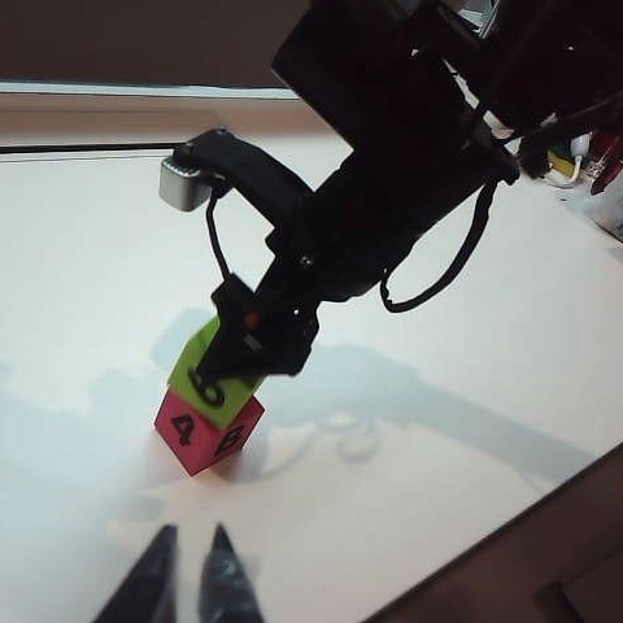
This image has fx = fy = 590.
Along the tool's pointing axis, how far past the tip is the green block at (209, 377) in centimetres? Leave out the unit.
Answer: 23.8
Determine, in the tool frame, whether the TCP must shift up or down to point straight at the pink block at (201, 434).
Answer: down
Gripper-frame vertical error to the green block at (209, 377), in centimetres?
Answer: down 13.5
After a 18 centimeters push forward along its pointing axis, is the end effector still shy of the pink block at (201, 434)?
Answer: Yes
